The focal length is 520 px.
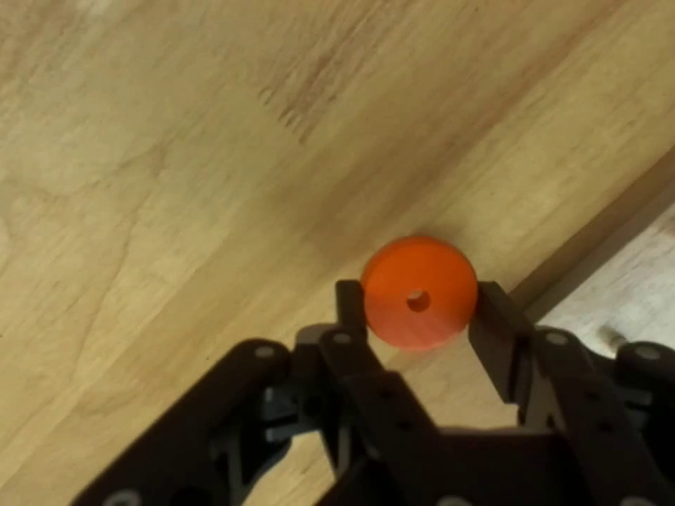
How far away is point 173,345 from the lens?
0.638ft

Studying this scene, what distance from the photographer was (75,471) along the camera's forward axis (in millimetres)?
210

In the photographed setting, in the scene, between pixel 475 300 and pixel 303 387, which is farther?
pixel 475 300

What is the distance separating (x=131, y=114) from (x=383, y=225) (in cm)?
9.3

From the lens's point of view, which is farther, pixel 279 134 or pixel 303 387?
pixel 279 134

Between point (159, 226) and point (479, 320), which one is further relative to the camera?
point (159, 226)

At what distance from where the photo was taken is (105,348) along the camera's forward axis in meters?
0.195

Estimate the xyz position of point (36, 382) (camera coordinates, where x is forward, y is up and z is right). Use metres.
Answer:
(0.199, -0.051, -0.118)

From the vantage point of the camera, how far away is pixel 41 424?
204mm

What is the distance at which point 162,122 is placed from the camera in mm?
173

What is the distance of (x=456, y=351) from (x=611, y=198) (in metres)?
0.076

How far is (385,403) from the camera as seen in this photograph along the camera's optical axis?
0.094m

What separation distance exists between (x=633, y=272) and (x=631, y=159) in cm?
3.8

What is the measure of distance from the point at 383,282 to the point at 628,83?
4.04 inches

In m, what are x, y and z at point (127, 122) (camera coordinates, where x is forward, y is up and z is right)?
(0.173, 0.044, -0.071)

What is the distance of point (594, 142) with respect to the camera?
175 mm

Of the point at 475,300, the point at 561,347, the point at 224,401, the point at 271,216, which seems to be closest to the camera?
the point at 224,401

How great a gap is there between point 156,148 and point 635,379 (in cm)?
15.5

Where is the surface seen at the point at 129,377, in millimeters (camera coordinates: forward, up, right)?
(198, -49, -81)

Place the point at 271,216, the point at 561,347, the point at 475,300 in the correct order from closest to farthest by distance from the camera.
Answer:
the point at 561,347, the point at 475,300, the point at 271,216

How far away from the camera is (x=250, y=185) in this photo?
178 millimetres

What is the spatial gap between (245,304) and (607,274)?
127 mm

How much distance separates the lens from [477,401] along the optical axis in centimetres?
20.2
